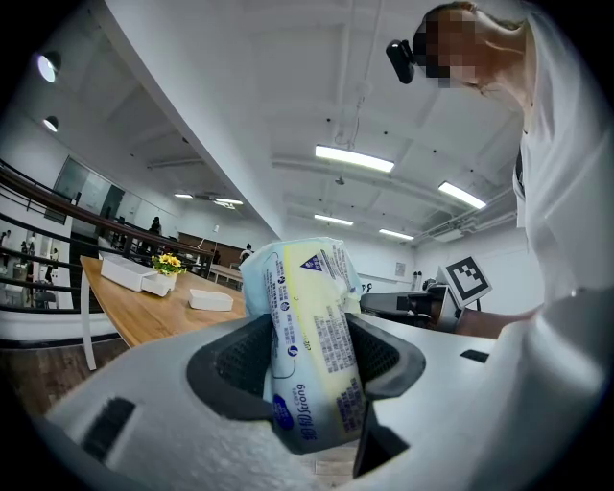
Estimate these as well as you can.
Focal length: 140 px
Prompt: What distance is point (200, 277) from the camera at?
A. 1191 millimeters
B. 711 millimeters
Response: A

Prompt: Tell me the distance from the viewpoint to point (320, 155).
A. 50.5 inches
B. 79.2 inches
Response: B

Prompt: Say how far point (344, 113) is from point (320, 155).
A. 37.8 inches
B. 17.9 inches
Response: A

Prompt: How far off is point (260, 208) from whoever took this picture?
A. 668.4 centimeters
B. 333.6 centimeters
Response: B

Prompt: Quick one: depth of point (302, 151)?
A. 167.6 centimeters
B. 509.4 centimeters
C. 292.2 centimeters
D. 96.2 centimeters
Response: C

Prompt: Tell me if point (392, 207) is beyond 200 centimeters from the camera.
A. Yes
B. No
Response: A

